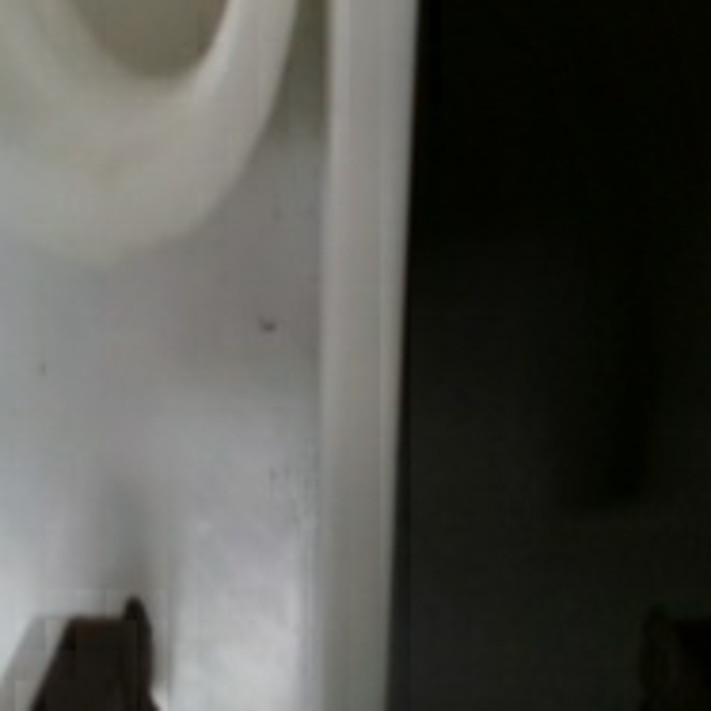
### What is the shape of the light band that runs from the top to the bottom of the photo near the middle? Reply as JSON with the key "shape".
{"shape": "long, narrow and nearly straight strip"}

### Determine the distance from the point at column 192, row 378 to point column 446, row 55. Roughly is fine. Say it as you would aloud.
forty-four millimetres

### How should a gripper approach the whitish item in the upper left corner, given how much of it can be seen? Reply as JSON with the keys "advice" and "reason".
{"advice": "Move the camera to see the whole item first, then approach slowly and grip gently by its rim", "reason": "It is blurry and cut off by the edge of the photo, so its full form and weight are unknown"}

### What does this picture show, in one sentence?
It is a blurry close-up of a pale, slightly marked surface with a rounded whitish object at the upper left, a light vertical strip near the middle, a very dark area on the right, and dark gripper tips at the bottom.

